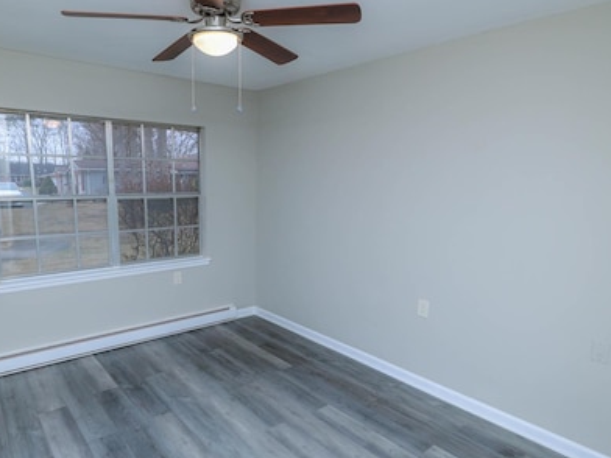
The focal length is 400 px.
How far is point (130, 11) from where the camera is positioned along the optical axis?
211cm

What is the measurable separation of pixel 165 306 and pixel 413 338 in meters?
2.24

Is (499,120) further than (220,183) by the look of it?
No

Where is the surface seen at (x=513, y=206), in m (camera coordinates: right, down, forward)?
(1.21, -0.13, 2.57)

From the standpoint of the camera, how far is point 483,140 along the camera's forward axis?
2.65 metres

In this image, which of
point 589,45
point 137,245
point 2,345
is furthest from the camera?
point 137,245

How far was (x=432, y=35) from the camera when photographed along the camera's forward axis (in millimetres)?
2619

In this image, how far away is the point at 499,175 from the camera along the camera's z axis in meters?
2.61

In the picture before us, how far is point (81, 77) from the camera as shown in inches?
116

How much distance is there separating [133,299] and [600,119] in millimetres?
3506

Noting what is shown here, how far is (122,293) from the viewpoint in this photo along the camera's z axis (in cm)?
336

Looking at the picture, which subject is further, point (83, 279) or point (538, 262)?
point (83, 279)

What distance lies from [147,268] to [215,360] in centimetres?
108

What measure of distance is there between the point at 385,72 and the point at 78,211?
2677mm

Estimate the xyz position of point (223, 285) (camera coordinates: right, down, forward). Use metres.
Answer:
(-0.90, 0.61, 4.10)

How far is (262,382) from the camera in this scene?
2943mm

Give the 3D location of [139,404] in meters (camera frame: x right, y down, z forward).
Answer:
(-1.14, 1.20, 2.51)

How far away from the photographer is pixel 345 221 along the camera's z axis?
11.3 ft

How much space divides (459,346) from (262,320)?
2.08 m

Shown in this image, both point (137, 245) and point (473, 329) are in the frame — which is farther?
point (137, 245)

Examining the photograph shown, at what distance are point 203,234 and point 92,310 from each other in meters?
1.27

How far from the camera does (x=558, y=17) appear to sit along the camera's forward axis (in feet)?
7.70

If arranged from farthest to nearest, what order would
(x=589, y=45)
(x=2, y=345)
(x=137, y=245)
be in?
(x=137, y=245)
(x=2, y=345)
(x=589, y=45)
